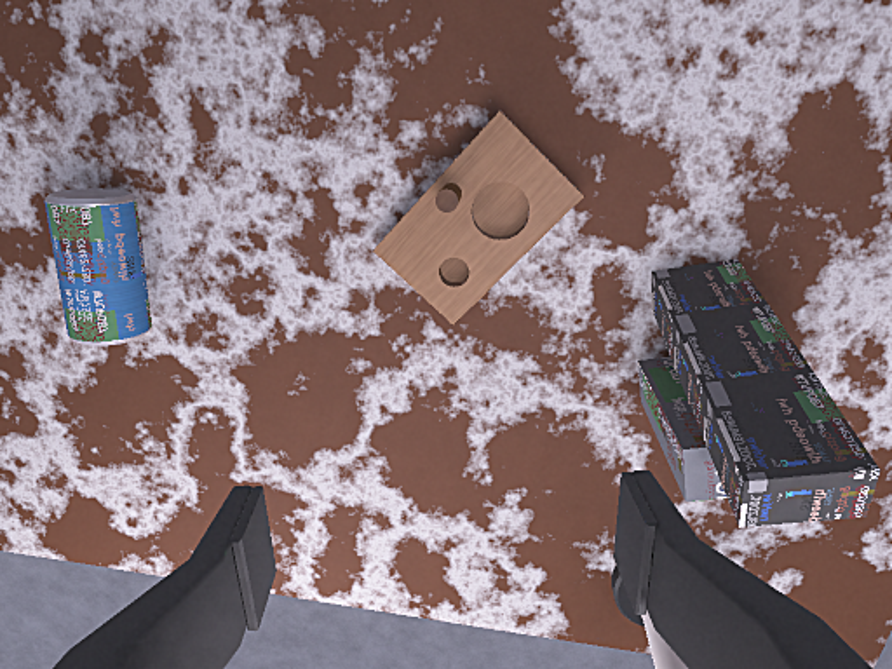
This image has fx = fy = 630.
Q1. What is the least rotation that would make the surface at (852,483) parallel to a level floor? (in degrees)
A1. 16

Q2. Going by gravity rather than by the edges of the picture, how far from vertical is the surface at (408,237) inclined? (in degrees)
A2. 90

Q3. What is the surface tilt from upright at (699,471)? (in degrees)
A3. 90

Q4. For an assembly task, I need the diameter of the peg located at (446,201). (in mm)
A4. 17

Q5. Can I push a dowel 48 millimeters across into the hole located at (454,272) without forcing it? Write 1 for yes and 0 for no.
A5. 0

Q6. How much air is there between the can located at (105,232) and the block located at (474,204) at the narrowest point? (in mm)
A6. 198

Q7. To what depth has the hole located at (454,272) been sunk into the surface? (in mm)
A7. 14

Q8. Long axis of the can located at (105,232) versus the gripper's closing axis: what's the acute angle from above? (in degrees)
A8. 86

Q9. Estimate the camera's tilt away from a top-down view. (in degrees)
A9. 21

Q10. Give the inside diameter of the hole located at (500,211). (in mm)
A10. 46

